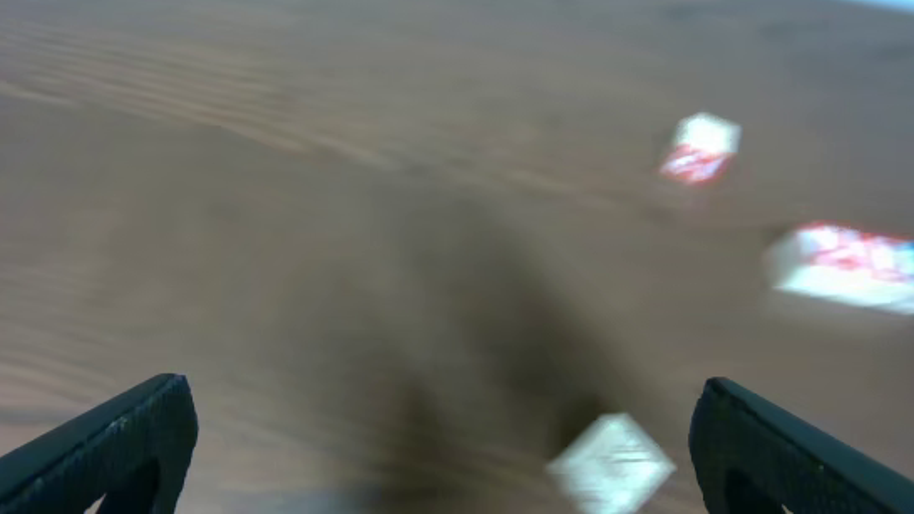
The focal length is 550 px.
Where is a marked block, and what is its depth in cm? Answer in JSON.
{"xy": [846, 265], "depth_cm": 30.9}
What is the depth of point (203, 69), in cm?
38.7
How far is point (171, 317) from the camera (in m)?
0.279
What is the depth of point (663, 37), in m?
0.469
